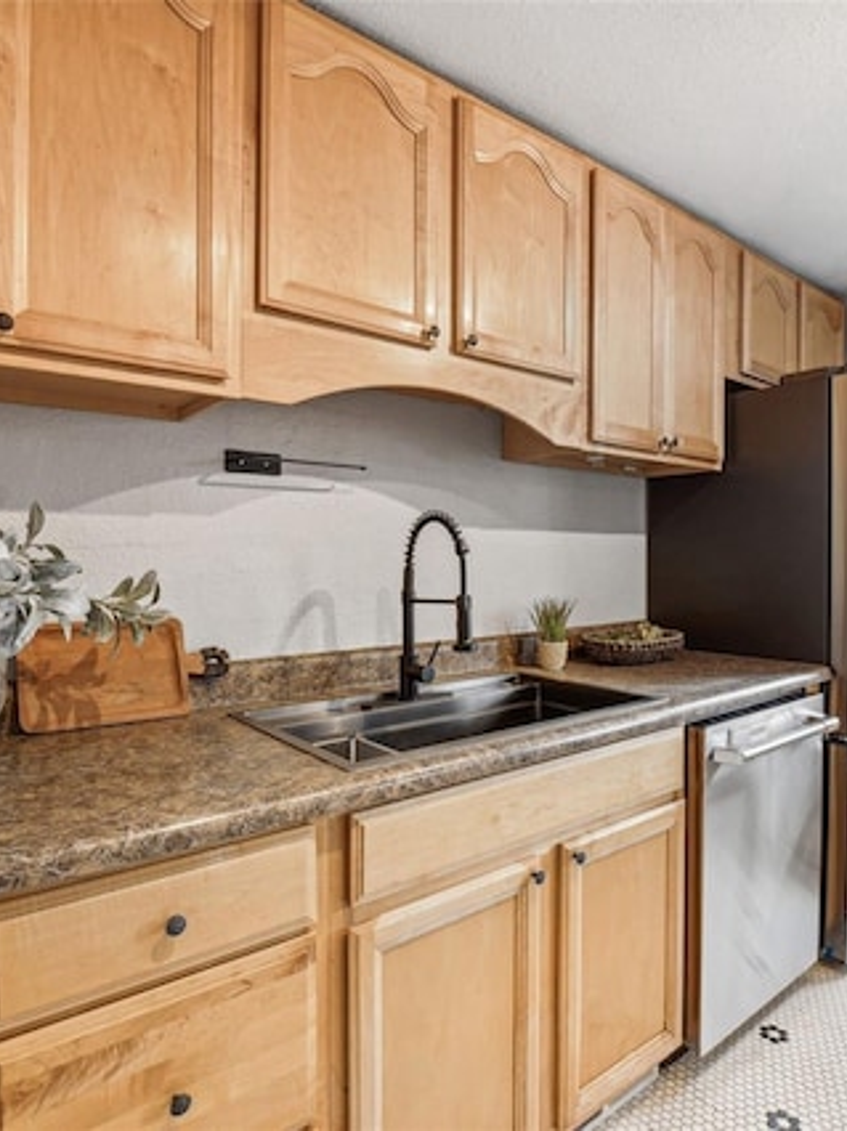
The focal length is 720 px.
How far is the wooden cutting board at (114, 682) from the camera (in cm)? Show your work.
Edges: (13, 683), (190, 668)
Physical size ≈ 34.2 cm
Apparent size = √((190 - 13)² + (683 - 668)²) = 178 px
Depth = focal length × physical size / apparent size = 720 × 34.2 / 178 = 138.3 cm
